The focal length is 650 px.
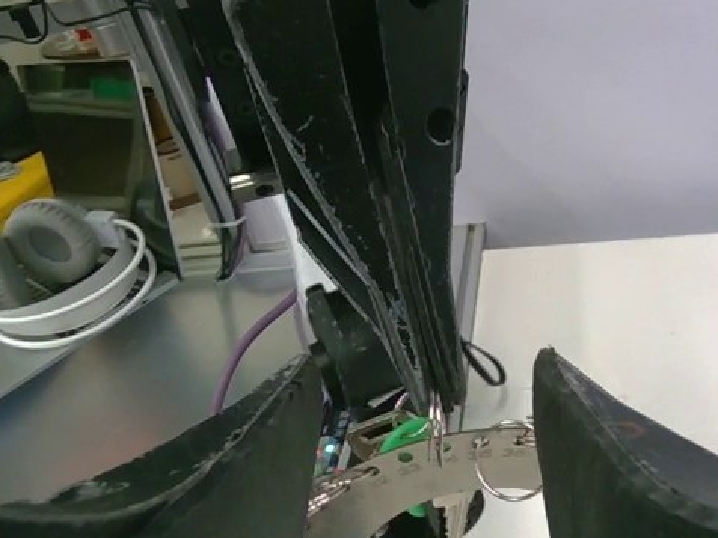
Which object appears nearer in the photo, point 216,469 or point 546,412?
point 216,469

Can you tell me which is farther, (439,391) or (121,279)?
(121,279)

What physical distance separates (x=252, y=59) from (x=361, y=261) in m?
0.056

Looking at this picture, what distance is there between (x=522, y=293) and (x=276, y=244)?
314 mm

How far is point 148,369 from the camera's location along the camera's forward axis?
659 mm

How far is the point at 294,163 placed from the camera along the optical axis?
0.544 feet

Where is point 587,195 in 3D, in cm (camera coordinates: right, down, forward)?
(24.8, -8.0, 68.6)

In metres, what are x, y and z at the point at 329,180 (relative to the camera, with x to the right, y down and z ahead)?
(-0.007, -0.022, 0.165)

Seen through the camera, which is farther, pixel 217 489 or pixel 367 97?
pixel 367 97

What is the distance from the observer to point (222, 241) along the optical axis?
779mm

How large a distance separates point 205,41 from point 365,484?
12.6 cm

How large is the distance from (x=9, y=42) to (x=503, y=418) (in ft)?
2.025

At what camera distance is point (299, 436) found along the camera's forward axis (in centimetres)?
12.1

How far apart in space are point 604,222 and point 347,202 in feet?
1.963

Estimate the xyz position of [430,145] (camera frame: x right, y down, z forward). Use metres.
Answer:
(0.018, -0.031, 0.165)

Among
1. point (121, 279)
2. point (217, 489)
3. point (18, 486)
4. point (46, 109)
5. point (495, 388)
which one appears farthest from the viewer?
point (46, 109)

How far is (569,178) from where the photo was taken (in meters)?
0.681

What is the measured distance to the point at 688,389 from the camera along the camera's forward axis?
46.5 cm

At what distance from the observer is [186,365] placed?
65.0 centimetres

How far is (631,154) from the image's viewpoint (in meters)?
0.648

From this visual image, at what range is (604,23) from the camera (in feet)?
1.924

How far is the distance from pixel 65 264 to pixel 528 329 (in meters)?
0.527

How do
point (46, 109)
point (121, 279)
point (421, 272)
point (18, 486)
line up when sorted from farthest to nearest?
1. point (46, 109)
2. point (121, 279)
3. point (18, 486)
4. point (421, 272)
